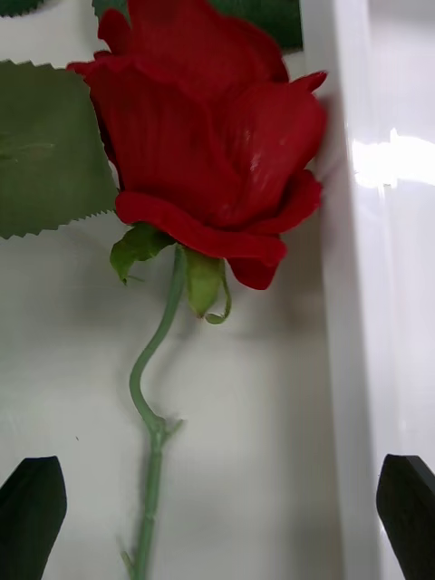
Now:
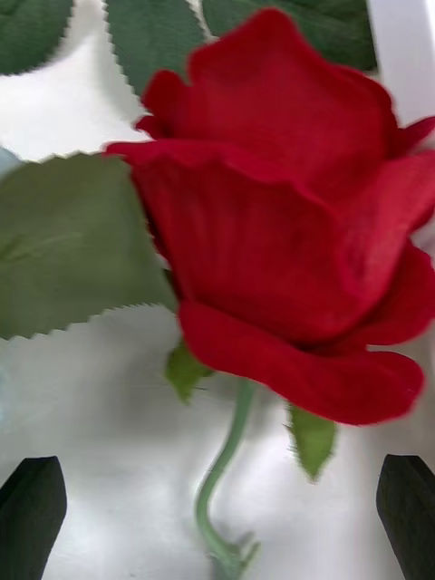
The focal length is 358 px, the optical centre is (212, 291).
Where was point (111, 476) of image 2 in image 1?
[66, 355]
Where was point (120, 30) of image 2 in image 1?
out of view
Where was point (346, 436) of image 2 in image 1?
[261, 341]
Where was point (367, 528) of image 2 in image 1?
[272, 416]
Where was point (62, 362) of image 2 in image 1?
[33, 259]
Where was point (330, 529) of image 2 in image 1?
[242, 415]
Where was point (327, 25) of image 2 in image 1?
[271, 1]
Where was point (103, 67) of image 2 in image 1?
[85, 19]
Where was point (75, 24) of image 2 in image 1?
out of view
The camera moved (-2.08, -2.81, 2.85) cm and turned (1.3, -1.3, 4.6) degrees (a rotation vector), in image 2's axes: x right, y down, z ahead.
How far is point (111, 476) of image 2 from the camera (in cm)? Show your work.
Match in image 1: (66, 355)
Lens distortion: small
Corrected for the turn = (66, 355) rotated by (-1.3, 1.3, -4.6) degrees = (81, 374)
Shift in y = 374 - 476 = -102 px
Pixels from centre = 374 - 291 = 83 px
Depth = (focal length × move down - pixels from centre × move ahead) / shift = (358 × (-2.81) - 83 × 2.85) / (-102) = (-1005.98 - 236.55) / (-102) = -1242.53 / (-102) = 12.2 cm
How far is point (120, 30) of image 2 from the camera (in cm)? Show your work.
Match in image 1: out of view, so can't triangulate
Depth by eye ≈ 11.7 cm
